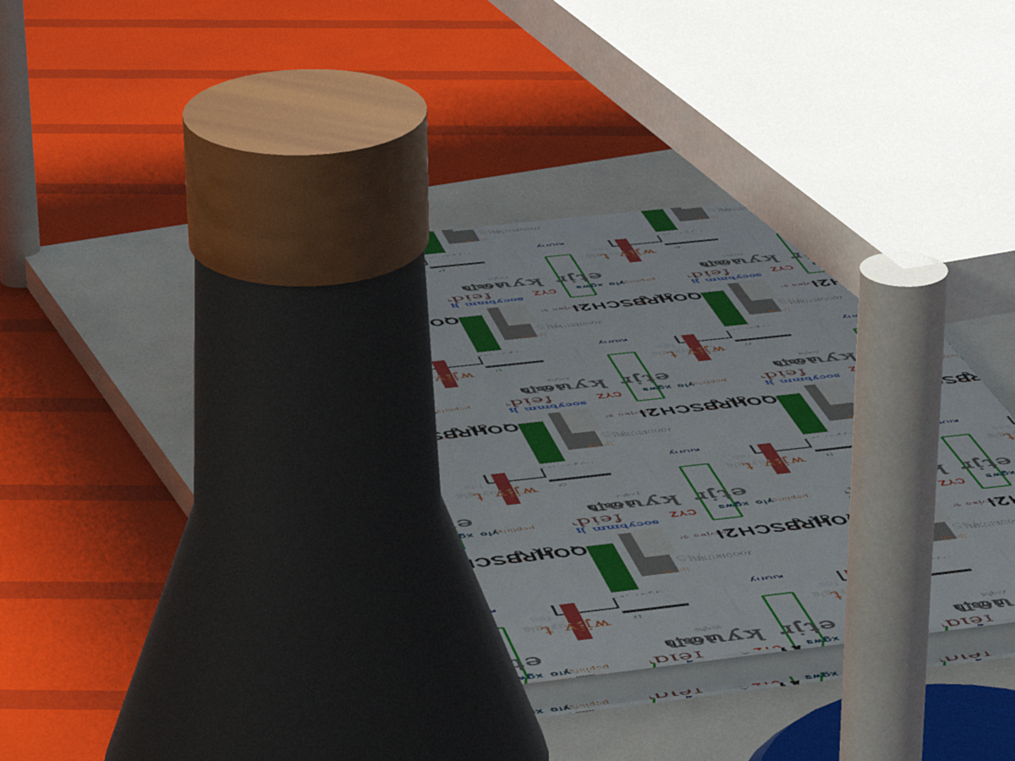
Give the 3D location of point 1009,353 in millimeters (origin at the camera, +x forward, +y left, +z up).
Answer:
(885, -130, 7)

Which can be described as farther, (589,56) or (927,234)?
(589,56)

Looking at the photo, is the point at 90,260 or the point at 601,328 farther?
the point at 90,260

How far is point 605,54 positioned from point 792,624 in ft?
0.771

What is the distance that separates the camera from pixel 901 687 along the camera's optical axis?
1.534 ft

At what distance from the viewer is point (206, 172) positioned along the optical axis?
0.413m

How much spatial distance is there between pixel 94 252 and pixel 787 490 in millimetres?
246

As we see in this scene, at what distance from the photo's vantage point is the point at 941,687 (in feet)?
2.171

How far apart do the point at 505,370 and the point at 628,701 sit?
0.494 ft

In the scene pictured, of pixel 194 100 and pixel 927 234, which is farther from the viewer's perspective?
pixel 927 234

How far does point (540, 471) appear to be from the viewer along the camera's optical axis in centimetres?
80.4

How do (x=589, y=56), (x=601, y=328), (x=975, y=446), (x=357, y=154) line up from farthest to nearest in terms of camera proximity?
1. (x=601, y=328)
2. (x=975, y=446)
3. (x=589, y=56)
4. (x=357, y=154)

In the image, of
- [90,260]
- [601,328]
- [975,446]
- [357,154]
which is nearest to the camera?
[357,154]

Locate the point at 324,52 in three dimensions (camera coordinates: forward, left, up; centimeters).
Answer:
(112.8, 6.0, 10.8)

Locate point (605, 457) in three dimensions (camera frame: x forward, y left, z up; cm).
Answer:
(81.0, -2.3, -1.8)

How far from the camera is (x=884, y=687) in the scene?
46.7 cm

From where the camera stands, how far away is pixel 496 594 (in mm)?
749

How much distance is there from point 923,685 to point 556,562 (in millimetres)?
295

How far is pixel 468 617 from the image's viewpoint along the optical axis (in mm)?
441

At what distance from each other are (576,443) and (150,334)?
0.460 ft

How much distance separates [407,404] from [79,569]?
38.8 cm

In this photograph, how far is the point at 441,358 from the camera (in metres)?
0.861

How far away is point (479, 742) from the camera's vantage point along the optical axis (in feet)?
1.444
